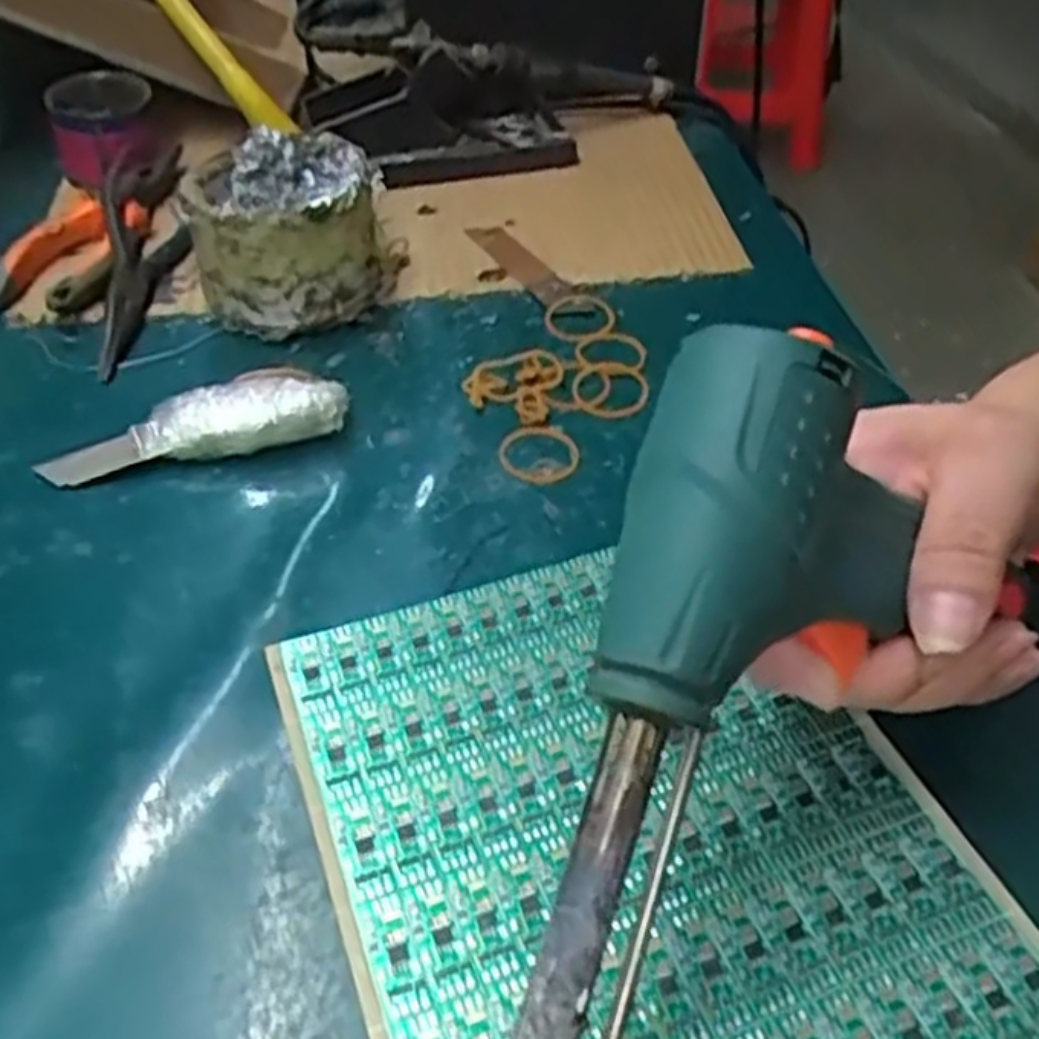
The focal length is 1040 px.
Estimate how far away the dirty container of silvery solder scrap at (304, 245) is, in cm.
47.5
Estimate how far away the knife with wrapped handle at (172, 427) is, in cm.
40.7
